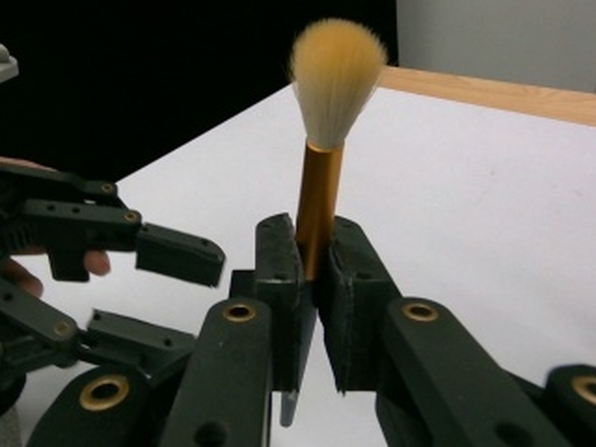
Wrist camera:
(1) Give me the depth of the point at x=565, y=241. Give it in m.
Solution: Roughly 0.280 m.
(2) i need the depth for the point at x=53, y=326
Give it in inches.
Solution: Roughly 5.1 in.
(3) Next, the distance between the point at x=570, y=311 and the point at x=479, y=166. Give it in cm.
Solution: Roughly 15.5 cm.
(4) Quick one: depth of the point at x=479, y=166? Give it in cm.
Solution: Roughly 36.0 cm.
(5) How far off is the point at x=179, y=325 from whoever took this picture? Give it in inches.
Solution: Roughly 11.7 in.
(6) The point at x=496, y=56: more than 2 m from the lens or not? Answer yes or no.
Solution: No.
